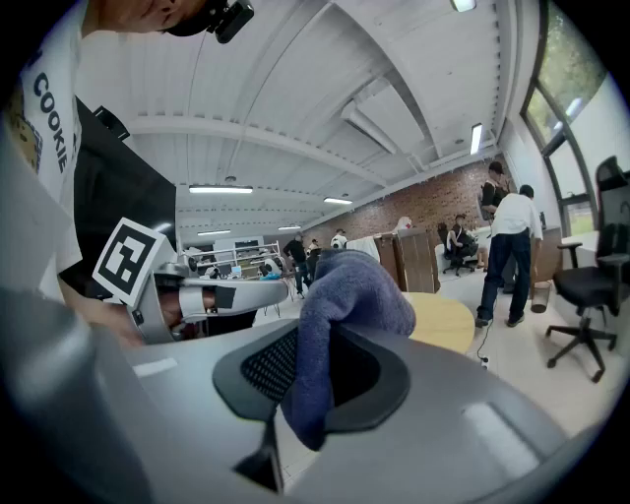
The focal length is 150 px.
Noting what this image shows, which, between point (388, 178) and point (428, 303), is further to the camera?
point (388, 178)

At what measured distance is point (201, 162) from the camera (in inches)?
75.62

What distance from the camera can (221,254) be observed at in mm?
4904

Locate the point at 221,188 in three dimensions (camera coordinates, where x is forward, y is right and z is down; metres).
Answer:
(2.127, -1.580, -0.953)

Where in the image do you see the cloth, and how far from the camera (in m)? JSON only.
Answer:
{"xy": [341, 304], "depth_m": 0.090}

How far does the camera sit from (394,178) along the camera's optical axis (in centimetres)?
396.5

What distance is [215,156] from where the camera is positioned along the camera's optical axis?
1898 millimetres

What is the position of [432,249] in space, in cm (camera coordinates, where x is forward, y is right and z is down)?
(165.5, 151.7, 5.0)

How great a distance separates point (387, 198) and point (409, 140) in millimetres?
2480

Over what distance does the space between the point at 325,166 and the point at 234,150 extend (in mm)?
1855

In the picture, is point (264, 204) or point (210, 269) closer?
point (210, 269)

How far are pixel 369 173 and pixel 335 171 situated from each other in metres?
0.977

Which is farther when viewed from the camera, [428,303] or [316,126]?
[316,126]

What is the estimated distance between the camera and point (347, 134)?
2.123m

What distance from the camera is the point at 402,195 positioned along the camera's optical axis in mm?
3933

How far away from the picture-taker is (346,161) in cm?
288.5

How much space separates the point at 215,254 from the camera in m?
4.749

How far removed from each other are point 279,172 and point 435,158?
383.7 centimetres
